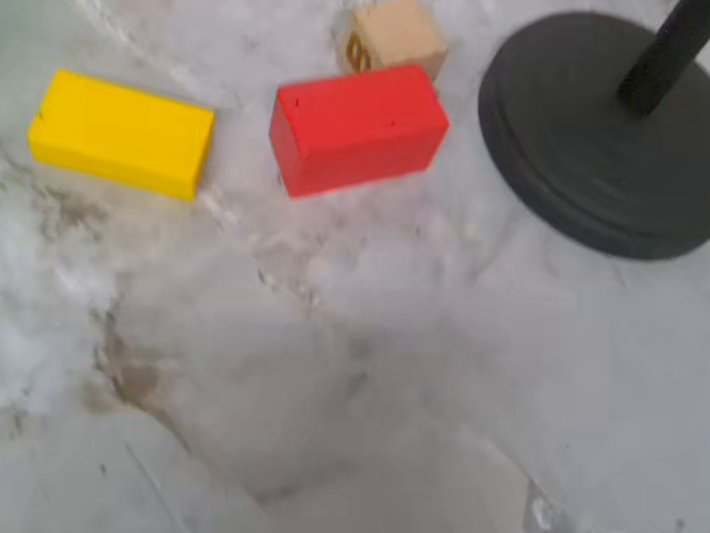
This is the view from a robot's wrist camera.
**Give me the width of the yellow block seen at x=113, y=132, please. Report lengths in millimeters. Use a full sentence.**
The physical width of the yellow block seen at x=113, y=132 comes out to 32 mm.

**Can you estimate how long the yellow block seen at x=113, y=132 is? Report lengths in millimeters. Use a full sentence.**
Based on the photo, the length of the yellow block seen at x=113, y=132 is estimated at 59 mm.

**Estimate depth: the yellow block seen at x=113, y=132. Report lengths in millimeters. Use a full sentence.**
The range from the camera to the yellow block seen at x=113, y=132 is 239 mm.

